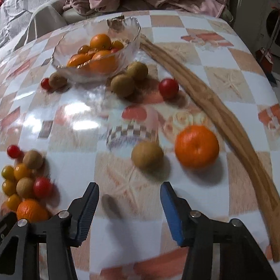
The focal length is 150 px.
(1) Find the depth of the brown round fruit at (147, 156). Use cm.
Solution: around 11.7 cm
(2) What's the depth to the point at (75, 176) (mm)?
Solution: around 136 mm
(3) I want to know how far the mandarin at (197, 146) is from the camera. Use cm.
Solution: around 10.7 cm
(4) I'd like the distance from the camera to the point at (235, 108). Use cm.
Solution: around 14.9 cm
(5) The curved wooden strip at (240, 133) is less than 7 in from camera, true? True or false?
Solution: true
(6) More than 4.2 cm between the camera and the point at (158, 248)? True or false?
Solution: true
